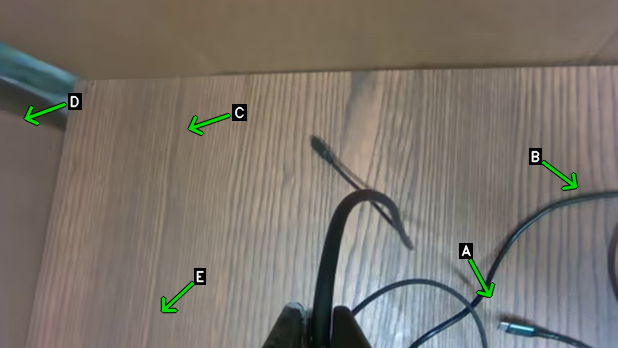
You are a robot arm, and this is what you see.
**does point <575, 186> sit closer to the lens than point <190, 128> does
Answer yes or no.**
Yes

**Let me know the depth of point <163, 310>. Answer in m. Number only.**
0.460

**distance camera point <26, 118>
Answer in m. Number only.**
0.504

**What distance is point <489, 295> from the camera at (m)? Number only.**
0.361

